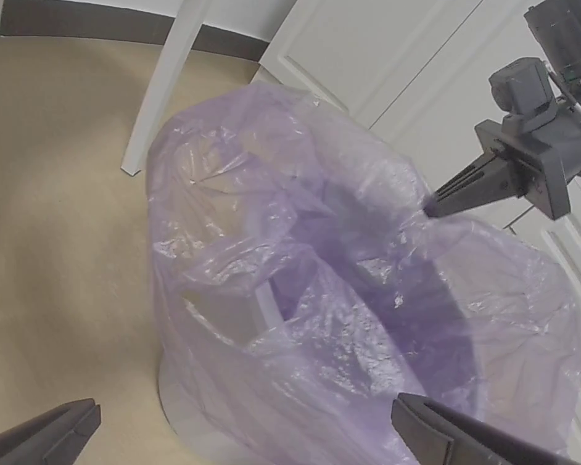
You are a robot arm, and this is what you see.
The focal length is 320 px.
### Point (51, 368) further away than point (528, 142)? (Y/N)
Y

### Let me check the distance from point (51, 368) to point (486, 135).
They're about 44.9 centimeters apart.

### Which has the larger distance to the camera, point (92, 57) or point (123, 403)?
It would be point (92, 57).

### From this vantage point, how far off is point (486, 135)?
Maybe 24.2 centimeters.

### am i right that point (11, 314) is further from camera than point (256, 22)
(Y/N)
N

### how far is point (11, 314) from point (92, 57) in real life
Estimated: 63.0 centimeters.

